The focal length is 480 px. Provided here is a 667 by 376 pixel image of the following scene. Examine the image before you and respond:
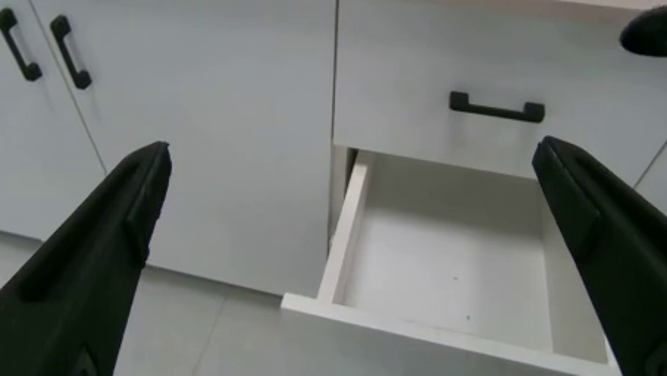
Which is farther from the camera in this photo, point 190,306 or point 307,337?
point 190,306

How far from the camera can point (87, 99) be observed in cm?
66.5

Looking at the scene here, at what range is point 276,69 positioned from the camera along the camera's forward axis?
1.848 ft

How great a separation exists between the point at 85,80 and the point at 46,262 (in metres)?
0.636

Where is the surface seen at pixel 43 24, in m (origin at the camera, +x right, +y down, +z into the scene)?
(-0.370, -0.209, 0.590)

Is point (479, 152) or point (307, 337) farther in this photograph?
point (479, 152)

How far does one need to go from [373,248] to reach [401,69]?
0.302 m

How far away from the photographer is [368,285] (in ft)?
2.263

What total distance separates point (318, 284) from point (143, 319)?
411 mm

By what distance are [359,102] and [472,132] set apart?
0.140m

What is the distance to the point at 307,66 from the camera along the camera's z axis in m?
0.551

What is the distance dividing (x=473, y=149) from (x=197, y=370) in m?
0.697

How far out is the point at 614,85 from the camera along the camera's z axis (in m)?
0.491

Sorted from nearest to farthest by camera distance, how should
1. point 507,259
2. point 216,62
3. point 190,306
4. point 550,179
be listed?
1. point 550,179
2. point 216,62
3. point 507,259
4. point 190,306

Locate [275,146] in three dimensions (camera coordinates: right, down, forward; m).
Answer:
(-0.080, -0.058, 0.651)

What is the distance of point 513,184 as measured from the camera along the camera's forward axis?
80.6 cm

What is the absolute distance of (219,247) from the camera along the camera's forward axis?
862 millimetres

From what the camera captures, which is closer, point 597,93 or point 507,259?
point 597,93

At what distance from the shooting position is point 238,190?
734 mm

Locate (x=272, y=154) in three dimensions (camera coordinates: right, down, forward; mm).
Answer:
(-86, -47, 667)

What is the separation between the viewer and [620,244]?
0.095m

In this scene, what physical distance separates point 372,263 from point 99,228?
2.089 feet

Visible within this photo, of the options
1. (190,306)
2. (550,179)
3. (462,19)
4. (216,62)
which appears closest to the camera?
(550,179)
